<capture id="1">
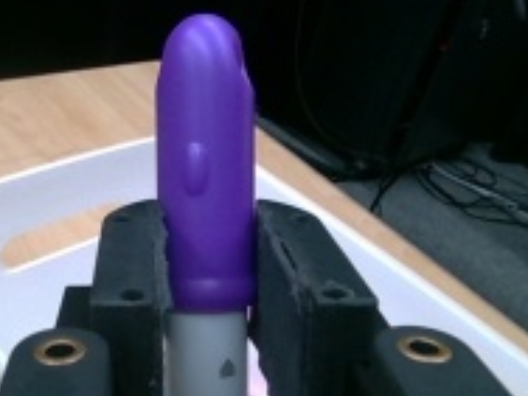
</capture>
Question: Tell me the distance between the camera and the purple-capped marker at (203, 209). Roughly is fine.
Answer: 0.1 metres

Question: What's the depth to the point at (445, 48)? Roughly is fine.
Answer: 1.7 metres

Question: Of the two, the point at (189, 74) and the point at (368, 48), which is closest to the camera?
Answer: the point at (189, 74)

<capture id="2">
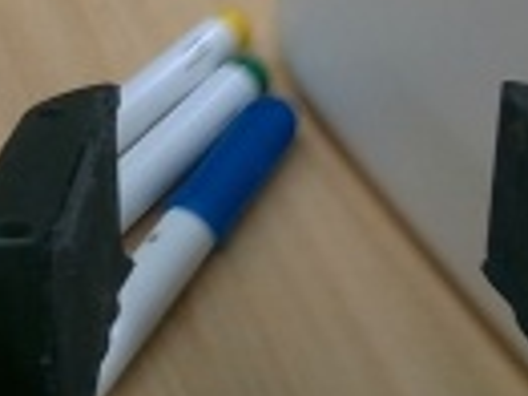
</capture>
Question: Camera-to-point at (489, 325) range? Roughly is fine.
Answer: 0.2 metres

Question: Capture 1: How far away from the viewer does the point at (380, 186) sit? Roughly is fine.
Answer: 2.0 metres

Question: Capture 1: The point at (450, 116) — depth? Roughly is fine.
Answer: 2.0 metres

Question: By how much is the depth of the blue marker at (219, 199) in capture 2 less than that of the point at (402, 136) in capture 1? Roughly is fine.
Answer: 1.7 metres

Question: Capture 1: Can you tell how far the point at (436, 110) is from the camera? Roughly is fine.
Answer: 1.9 metres

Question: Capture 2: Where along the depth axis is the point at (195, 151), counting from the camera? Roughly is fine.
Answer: 0.2 metres

